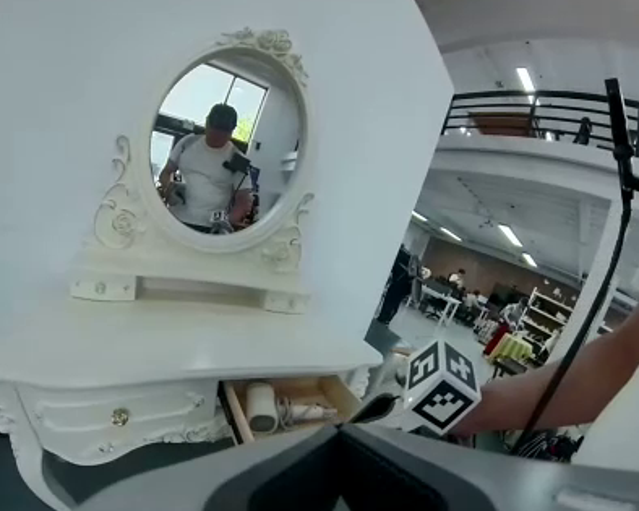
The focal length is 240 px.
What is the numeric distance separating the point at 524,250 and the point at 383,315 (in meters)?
3.69

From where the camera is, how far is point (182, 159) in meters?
0.68

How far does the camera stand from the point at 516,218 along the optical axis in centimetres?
373.4

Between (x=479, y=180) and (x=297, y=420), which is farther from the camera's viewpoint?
(x=479, y=180)

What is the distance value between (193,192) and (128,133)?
249mm

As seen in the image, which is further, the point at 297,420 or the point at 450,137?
the point at 450,137

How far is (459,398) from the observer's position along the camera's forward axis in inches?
8.05

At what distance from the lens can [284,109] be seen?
0.80 meters

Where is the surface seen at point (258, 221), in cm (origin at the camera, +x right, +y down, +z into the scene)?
(-20.8, -12.0, 84.7)

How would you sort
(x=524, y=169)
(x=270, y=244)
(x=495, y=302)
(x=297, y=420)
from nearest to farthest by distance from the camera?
(x=297, y=420)
(x=270, y=244)
(x=524, y=169)
(x=495, y=302)

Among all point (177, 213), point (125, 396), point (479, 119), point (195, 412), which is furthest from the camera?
point (479, 119)

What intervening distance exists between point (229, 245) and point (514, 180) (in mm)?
3179

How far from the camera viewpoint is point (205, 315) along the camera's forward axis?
629 mm

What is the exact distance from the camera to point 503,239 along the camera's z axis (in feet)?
14.92

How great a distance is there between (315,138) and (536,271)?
615.4 cm

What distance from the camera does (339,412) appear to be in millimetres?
579

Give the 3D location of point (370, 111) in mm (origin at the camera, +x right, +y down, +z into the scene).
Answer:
(195, -583, 936)

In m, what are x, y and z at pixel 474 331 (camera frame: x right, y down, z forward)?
(3.761, 1.712, 5.082)

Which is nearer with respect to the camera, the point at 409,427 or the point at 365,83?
the point at 409,427

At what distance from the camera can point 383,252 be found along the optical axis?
121.4 centimetres

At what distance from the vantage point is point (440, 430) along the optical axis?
212 mm

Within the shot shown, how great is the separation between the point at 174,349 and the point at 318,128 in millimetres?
800

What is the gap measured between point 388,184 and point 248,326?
861mm
